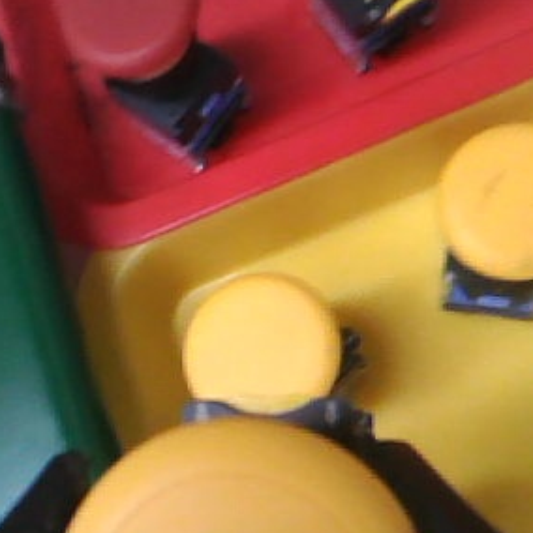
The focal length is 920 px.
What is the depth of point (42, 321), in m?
0.242
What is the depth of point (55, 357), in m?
0.239
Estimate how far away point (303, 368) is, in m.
0.217
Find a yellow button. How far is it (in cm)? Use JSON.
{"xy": [518, 190], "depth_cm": 21.7}
